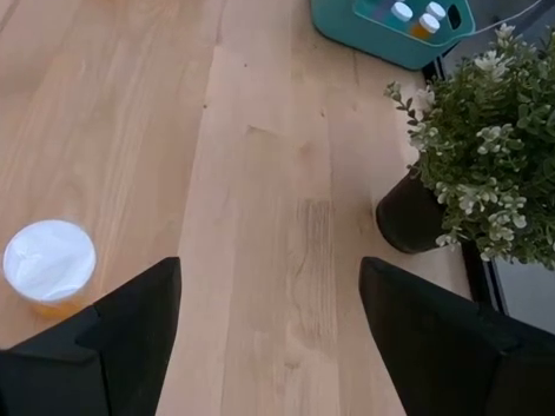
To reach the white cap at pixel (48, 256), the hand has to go left.
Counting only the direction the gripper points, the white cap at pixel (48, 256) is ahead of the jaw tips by 8.2 centimetres.
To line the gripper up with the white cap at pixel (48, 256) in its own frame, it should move 10.8 centimetres to the left and 3.9 centimetres down.
